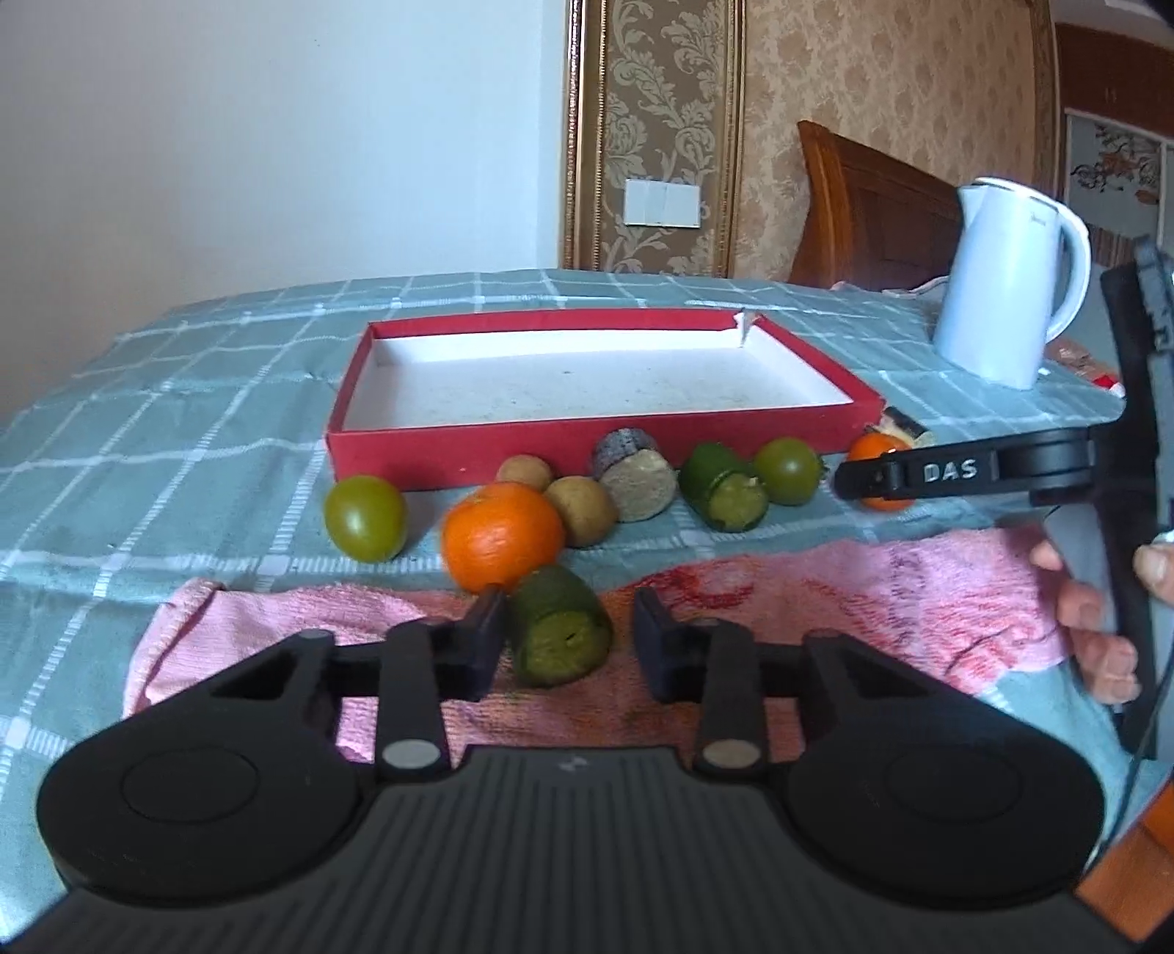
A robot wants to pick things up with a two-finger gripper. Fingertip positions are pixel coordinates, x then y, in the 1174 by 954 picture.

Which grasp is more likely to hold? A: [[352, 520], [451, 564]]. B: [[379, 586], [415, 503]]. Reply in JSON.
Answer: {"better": "B", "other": "blocked"}

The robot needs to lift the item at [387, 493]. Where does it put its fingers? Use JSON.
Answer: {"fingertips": [[291, 535], [459, 534]]}

